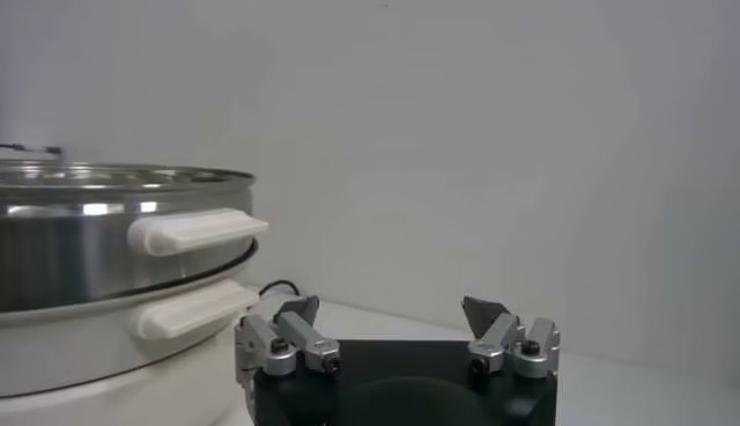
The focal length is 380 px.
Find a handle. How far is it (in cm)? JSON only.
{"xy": [174, 234], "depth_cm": 23.8}
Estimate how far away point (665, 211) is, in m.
0.444
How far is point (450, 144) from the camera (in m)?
0.532
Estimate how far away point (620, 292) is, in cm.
47.5
